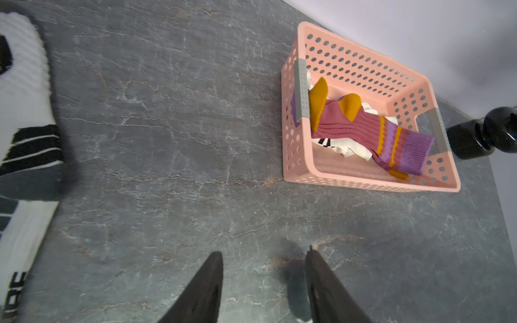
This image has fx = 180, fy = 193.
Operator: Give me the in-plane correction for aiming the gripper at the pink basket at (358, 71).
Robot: right 180 millimeters, up 73 millimeters
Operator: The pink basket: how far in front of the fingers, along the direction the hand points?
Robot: 306 millimeters
